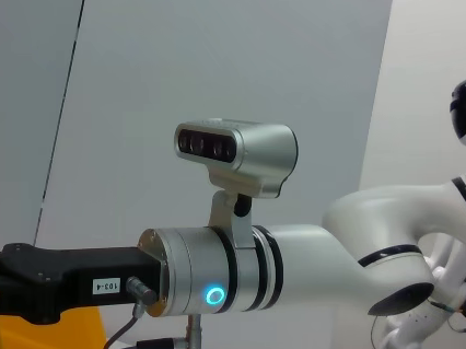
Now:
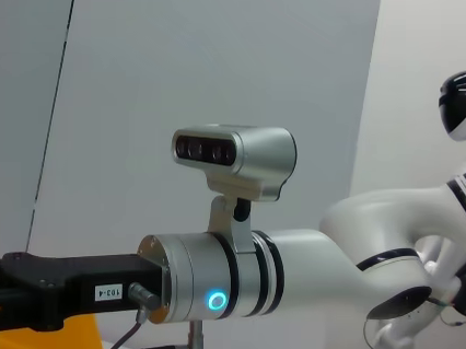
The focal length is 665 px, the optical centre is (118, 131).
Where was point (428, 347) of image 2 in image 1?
out of view
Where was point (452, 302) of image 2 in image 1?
[460, 308]
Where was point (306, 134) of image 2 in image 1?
[314, 135]
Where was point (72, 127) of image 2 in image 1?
[81, 125]
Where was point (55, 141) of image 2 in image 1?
[63, 139]
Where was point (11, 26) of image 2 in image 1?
[21, 24]
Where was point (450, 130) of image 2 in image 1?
[461, 135]
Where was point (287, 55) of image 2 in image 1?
[296, 56]
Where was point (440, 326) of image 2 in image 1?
[448, 332]
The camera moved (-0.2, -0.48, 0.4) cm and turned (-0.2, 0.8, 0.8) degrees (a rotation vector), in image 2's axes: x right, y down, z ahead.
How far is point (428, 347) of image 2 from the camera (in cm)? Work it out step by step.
Match in image 1: out of view, so can't triangulate
Estimated depth ≈ 236.9 cm
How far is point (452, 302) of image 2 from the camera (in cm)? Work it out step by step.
Match in image 1: (460, 308)
Lens distortion: small
With the camera's turn undone = (460, 308) rotated by (0.2, -0.8, -0.8) degrees = (450, 300)
Shift in x = 450 − 452 = -2 px, too small to triangulate
Estimated depth ≈ 184.6 cm
